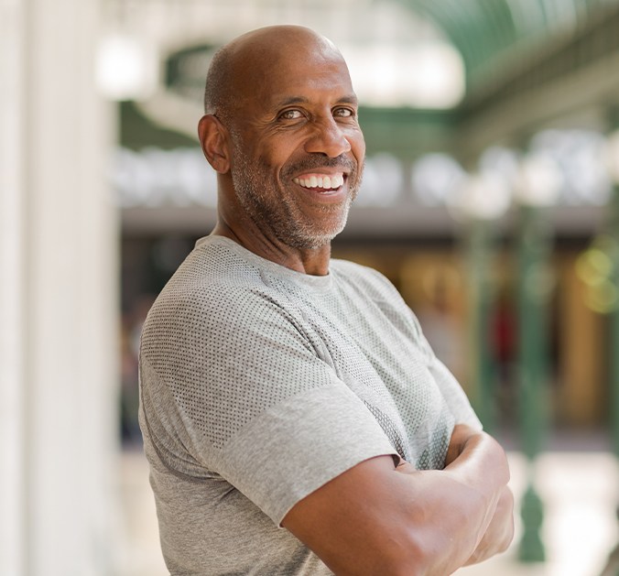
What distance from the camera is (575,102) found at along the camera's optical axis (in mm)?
9148

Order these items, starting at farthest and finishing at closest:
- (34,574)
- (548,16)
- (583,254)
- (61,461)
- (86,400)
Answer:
(583,254) > (548,16) > (86,400) > (61,461) > (34,574)

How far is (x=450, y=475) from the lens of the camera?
1.64m

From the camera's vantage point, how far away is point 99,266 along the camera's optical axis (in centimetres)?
857

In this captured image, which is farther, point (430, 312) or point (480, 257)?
point (430, 312)

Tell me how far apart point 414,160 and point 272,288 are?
12.6m

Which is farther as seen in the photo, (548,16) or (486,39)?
(486,39)

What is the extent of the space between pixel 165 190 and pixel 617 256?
9.99 metres

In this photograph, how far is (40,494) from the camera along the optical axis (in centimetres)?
473

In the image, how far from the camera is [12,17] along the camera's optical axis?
11.8ft

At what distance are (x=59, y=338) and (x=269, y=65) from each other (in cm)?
412

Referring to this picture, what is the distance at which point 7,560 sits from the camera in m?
3.60

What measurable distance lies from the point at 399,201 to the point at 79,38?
523 inches

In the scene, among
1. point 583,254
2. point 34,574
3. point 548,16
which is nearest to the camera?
point 34,574

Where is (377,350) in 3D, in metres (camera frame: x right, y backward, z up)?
(0.11, -1.83, -0.10)

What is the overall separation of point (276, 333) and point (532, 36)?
8.86 meters

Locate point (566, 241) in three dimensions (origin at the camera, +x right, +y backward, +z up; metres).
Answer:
(4.59, -21.14, 0.83)

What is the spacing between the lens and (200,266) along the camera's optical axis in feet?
5.60

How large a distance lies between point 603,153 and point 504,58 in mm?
2699

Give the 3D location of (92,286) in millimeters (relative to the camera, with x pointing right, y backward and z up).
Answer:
(-1454, -7914, 12)

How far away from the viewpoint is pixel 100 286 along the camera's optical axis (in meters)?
8.78

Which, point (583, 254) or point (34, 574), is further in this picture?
point (583, 254)

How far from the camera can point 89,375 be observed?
7.62 m
